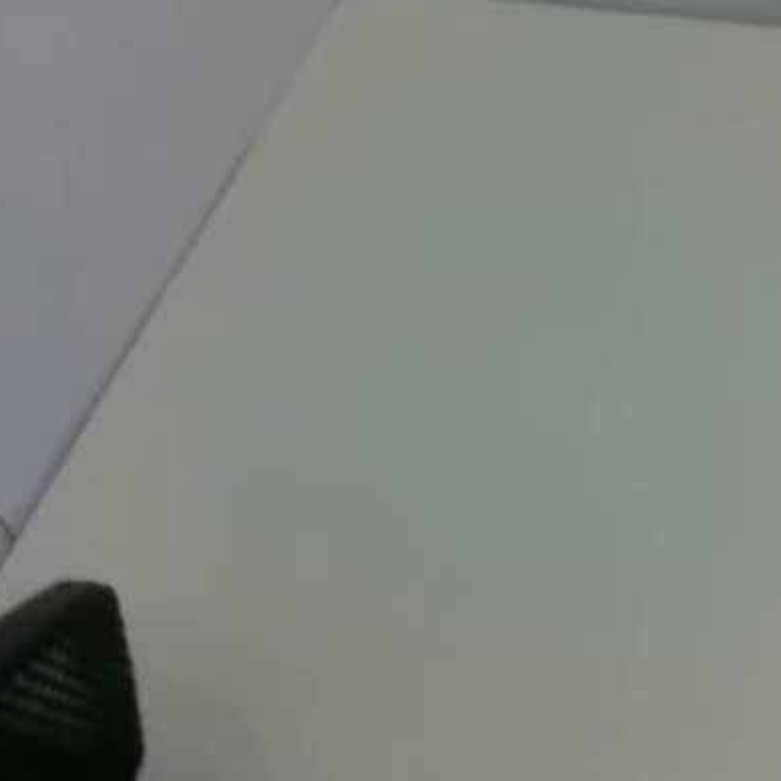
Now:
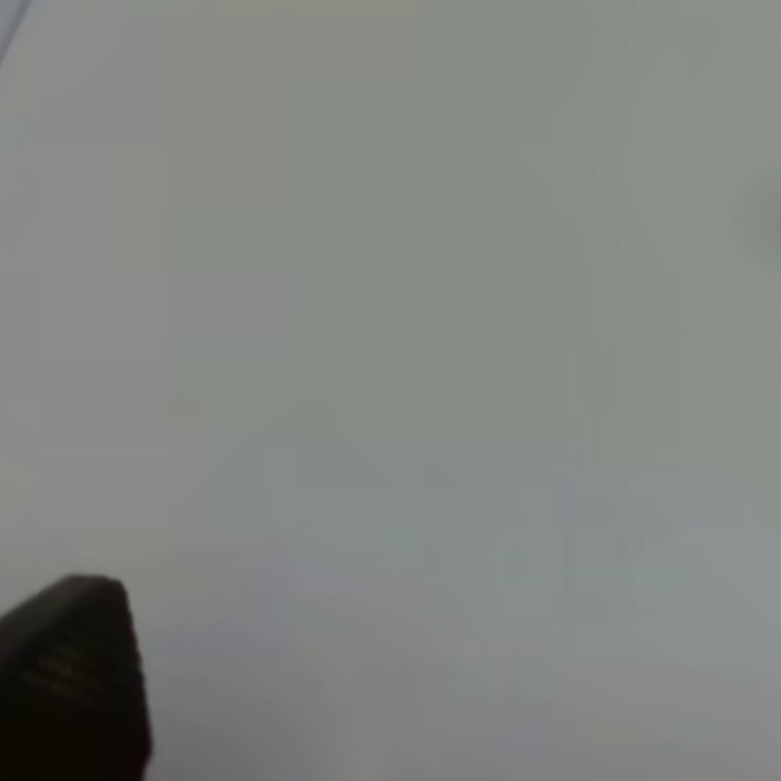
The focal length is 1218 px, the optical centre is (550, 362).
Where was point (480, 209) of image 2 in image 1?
[596, 468]
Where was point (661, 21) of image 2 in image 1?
[777, 303]
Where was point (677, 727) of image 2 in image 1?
out of view
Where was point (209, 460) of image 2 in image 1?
[325, 691]
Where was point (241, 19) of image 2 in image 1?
[394, 266]
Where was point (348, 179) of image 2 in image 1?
[476, 427]
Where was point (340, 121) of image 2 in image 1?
[474, 371]
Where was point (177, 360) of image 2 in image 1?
[305, 588]
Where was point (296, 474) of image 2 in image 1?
[403, 715]
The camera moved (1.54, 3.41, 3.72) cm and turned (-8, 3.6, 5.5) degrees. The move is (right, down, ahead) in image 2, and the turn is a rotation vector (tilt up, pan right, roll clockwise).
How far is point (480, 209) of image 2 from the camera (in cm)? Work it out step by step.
Match in image 1: (596, 468)
Lens distortion: small
With the camera's turn undone = (596, 468) rotated by (8, -3.6, -5.5) degrees = (521, 297)
Shift in y = 297 − 209 = 88 px
Pixels from centre = 297 − 362 = -65 px
Depth = (focal length × move down − pixels from centre × move ahead) / shift = (1218 × 3.41 − (-65) × 3.72) / 88 = (4153.38 − (-241.8)) / 88 = 4395.18 / 88 = 49.9 cm
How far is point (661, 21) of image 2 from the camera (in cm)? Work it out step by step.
Match in image 1: (777, 303)
Lens distortion: small
With the camera's turn undone = (777, 303) rotated by (8, -3.6, -5.5) degrees = (687, 114)
Shift in y = 114 − 21 = 93 px
Pixels from centre = 114 − 362 = -248 px
Depth = (focal length × move down − pixels from centre × move ahead) / shift = (1218 × 3.41 − (-248) × 3.72) / 93 = (4153.38 − (-922.56)) / 93 = 5075.94 / 93 = 54.6 cm
